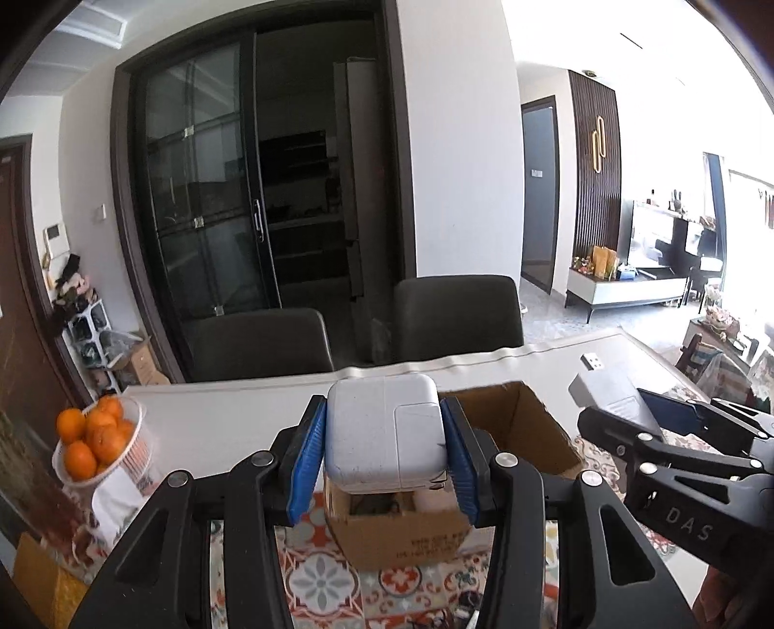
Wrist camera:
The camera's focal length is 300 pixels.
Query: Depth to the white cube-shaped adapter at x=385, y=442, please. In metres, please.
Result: around 0.097 m
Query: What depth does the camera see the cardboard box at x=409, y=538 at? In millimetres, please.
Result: around 212 mm
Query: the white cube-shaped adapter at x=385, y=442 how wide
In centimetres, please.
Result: around 4.1 cm
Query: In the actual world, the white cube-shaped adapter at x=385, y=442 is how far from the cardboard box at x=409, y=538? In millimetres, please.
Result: around 185 mm
